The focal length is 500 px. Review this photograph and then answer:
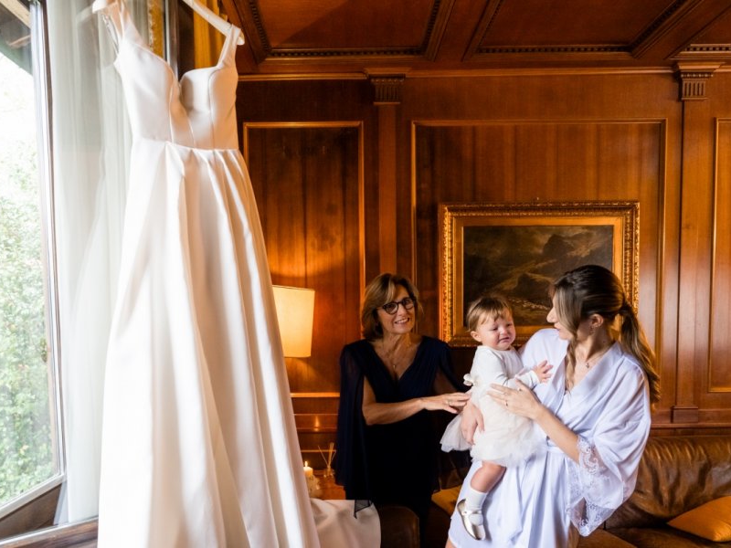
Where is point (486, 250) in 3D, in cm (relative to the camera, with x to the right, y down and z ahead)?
(77, -15, 318)

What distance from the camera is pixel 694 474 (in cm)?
287

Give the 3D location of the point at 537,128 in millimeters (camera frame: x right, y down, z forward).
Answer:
(1101, -933, 3206)

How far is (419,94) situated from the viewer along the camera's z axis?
10.4ft

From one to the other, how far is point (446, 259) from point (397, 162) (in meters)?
0.70

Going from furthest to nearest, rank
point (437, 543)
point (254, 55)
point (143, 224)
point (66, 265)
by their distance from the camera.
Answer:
point (254, 55) > point (437, 543) > point (66, 265) > point (143, 224)

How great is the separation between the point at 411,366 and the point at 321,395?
4.67ft

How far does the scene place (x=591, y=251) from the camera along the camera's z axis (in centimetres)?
320

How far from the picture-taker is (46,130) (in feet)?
2.97

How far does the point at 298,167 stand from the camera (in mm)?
3170

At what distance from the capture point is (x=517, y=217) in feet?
10.4

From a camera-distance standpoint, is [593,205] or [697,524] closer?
[697,524]

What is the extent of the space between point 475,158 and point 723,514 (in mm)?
2380

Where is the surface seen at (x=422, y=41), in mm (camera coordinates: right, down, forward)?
(320, -1304, 2800)

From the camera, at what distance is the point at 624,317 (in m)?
1.54

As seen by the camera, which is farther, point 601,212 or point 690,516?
point 601,212

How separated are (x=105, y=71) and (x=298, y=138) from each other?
222 centimetres

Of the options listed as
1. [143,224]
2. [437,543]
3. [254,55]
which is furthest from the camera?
[254,55]

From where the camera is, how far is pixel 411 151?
10.4 ft

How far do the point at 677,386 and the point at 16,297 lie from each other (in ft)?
12.0

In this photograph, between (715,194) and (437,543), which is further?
(715,194)

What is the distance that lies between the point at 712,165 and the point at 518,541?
2830 mm

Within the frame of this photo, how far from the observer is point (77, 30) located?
95 cm
